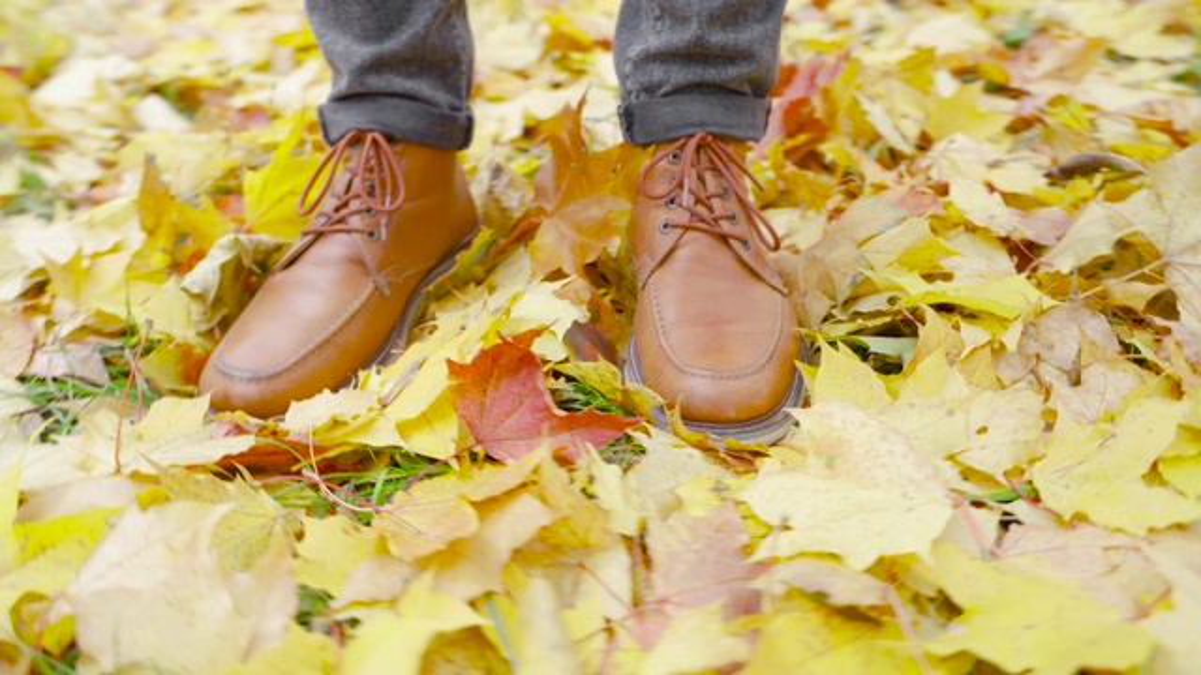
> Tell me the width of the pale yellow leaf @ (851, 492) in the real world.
Approx. 105 millimeters
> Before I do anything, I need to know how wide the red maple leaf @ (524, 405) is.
Approx. 102 millimeters
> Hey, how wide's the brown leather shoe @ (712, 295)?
Approx. 98 millimeters
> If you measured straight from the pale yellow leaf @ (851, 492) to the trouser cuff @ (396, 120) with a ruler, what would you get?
Approx. 434 millimeters
